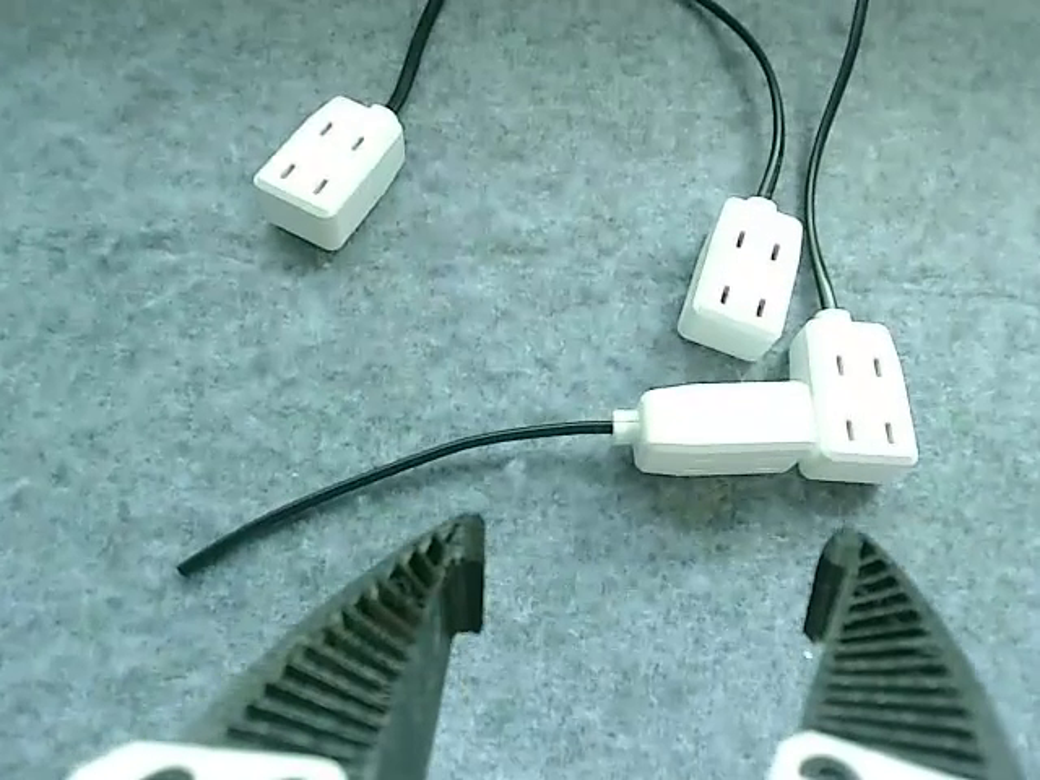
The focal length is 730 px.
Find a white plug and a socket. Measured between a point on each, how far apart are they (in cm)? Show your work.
White plug: at (723, 429), depth ≈ 20.7 cm
Socket: at (853, 398), depth ≈ 21.8 cm
Gap in the image plane ≈ 4.2 cm
Depth gap = 21.8 - 20.7 = 1.1 cm
Distance = √(gap in the image plane² + depth gap²) = √(4.2² + 1.1²) = 4.3 cm
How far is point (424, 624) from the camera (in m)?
0.097
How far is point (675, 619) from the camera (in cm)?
21.4
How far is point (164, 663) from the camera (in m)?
0.201
